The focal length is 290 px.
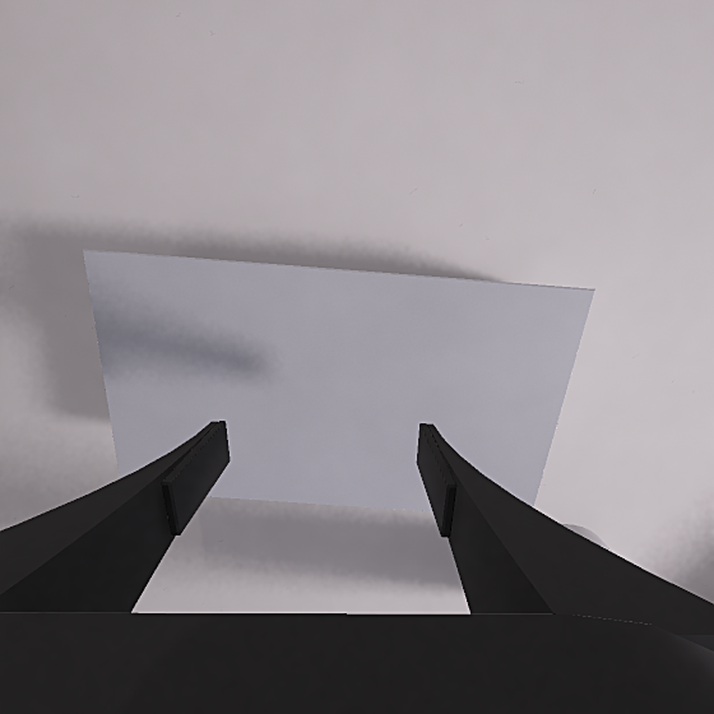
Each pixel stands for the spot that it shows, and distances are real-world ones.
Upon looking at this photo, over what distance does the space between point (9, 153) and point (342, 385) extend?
0.247m

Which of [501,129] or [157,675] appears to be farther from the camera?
[501,129]

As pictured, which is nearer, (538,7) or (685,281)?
(538,7)

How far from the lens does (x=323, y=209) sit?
0.183 m

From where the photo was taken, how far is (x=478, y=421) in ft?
0.493

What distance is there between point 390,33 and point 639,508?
0.381 meters

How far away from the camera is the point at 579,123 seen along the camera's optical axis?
170mm

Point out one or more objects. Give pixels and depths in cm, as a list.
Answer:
- box (332, 372): 14.4 cm

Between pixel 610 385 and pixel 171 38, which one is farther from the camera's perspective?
pixel 610 385

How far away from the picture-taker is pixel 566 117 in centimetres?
16.9

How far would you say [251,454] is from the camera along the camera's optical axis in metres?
0.156

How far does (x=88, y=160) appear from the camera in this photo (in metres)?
0.176

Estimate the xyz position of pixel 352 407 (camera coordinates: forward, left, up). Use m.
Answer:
(0.149, 0.002, -0.026)

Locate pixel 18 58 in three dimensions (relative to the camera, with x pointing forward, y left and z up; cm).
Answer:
(16.3, 19.1, 16.9)

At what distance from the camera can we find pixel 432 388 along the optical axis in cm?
14.6

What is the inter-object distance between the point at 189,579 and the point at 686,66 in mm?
507

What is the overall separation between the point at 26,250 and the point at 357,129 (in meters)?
0.228

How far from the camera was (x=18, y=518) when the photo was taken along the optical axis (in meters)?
0.246
